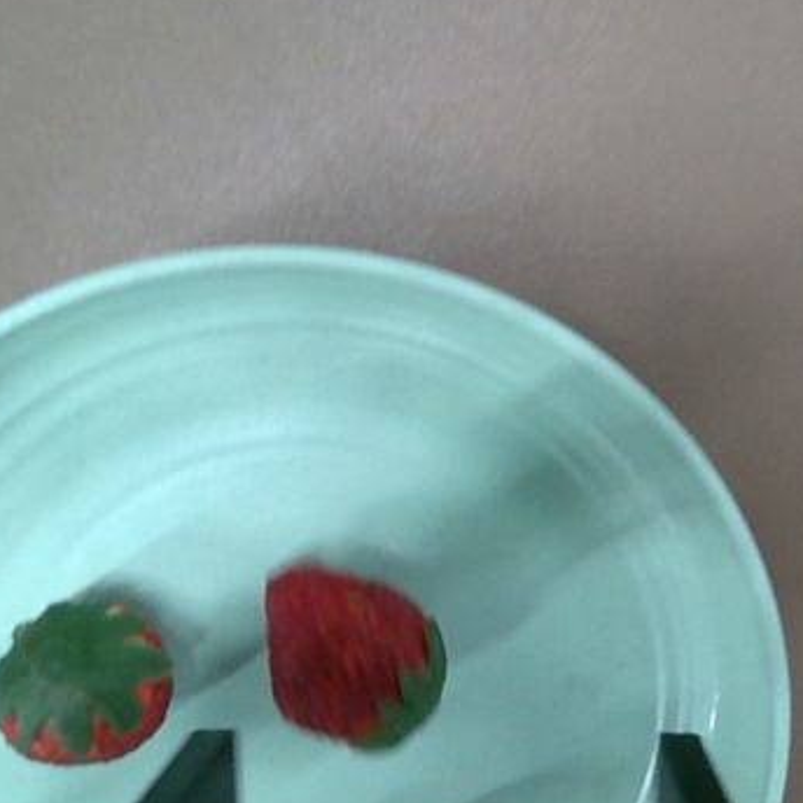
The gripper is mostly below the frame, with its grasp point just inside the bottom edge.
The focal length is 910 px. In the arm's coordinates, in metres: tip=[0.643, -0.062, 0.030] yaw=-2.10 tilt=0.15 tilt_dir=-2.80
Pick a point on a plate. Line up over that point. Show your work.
Plate: at (183, 426)
Where the gripper would land: (441, 708)
Offset right in the picture ≈ -0.049 m
Offset up in the picture ≈ 0.060 m
Picture right, in the arm's axes = (cos(yaw), sin(yaw)) = (cos(-2.10), sin(-2.10)) = (-0.505, -0.863)
Picture up, in the arm's axes = (-sin(yaw), cos(yaw)) = (0.863, -0.505)
Move = offset right · picture right + offset up · picture up = -0.049 · (-0.505, -0.863) + 0.060 · (0.863, -0.505) = (0.077, 0.012) m
Target = tip + move = (0.643, -0.062) + (0.077, 0.012) = (0.720, -0.050) m
Distance to move = √(0.077² + 0.012²) = 0.078 m
Already lined up (within 0.02 m)? 0.078 ≥ 0.02, so no
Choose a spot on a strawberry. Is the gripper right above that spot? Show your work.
Strawberry: at (353, 650)
Where the gripper would land: (441, 708)
Offset right in the picture ≈ -0.017 m
Offset up in the picture ≈ 0.015 m
Picture right, in the arm's axes = (cos(yaw), sin(yaw)) = (cos(-2.10), sin(-2.10)) = (-0.505, -0.863)
Picture up, in the arm's axes = (-sin(yaw), cos(yaw)) = (0.863, -0.505)
Move = offset right · picture right + offset up · picture up = -0.017 · (-0.505, -0.863) + 0.015 · (0.863, -0.505) = (0.022, 0.007) m
Target = tip + move = (0.643, -0.062) + (0.022, 0.007) = (0.665, -0.055) m
Distance to move = √(0.022² + 0.007²) = 0.023 m
Lined up (within 0.02 m)? 0.023 ≥ 0.02, so no
